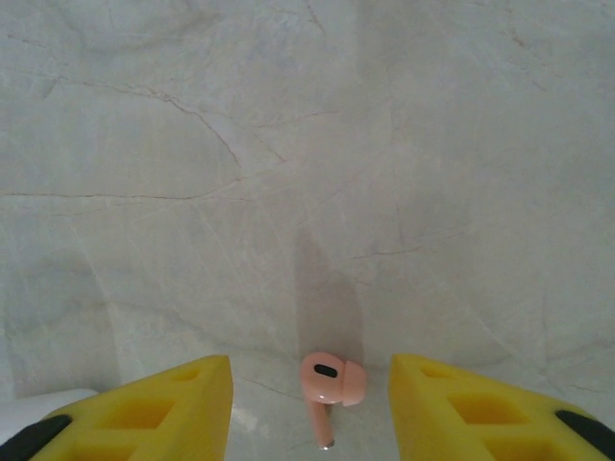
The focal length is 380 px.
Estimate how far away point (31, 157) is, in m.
0.17
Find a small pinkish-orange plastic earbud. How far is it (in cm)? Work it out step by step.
Position in the image: (332, 381)
Endpoints: (306, 400), (360, 400)
Size in pixels = 360 - 306 = 54 px
Actual size: about 1.8 cm
Distance = focal length * actual size / size in pixels = 380 * 1.8 / 54 = 12.7 cm
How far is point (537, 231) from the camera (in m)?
0.11
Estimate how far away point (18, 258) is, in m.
0.17
